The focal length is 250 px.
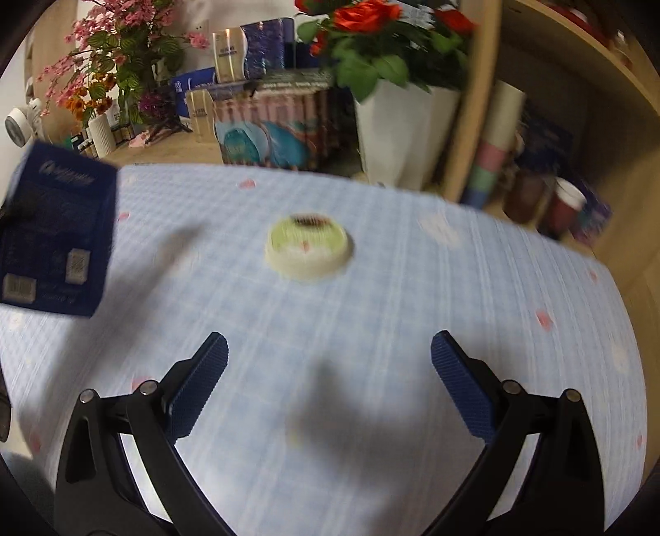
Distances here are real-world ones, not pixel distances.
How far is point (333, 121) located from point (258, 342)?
1.417ft

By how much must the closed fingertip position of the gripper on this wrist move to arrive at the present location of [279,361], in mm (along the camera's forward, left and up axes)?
(54, 41, -38)

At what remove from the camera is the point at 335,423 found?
15.1cm

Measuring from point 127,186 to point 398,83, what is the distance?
21.27 inches

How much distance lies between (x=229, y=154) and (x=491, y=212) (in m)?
0.51

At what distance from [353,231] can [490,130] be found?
0.26 m

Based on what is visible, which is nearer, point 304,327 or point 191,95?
point 304,327

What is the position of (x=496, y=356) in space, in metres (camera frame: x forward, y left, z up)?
(0.184, -0.151, -0.084)

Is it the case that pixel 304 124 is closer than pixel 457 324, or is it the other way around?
pixel 457 324

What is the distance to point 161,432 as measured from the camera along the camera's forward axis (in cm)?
4.5

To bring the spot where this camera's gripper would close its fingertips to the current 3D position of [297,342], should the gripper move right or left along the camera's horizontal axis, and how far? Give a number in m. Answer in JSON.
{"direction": "left", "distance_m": 0.028}

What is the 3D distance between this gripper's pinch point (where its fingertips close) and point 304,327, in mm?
81

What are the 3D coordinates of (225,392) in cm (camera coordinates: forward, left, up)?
(16.1, 7.8, -9.6)

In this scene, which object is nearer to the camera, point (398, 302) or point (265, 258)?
point (398, 302)

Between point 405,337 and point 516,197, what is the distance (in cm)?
37.8

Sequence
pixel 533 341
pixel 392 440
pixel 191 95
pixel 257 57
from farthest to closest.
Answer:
pixel 191 95 > pixel 257 57 > pixel 533 341 > pixel 392 440

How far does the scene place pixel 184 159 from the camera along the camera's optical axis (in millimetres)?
535

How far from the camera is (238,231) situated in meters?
0.29

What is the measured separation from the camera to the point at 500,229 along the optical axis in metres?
0.32

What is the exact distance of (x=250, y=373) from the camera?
0.17 m

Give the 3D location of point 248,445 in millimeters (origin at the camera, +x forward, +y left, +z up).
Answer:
(135, 56, -124)

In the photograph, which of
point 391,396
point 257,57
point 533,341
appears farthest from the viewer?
point 257,57

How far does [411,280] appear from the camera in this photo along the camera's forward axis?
245 mm

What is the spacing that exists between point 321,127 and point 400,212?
223 millimetres

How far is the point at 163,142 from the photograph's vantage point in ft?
2.17

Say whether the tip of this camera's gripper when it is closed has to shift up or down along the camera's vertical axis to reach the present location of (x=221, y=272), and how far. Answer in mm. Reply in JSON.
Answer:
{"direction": "up", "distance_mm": 28}

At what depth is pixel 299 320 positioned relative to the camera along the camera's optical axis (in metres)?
0.21
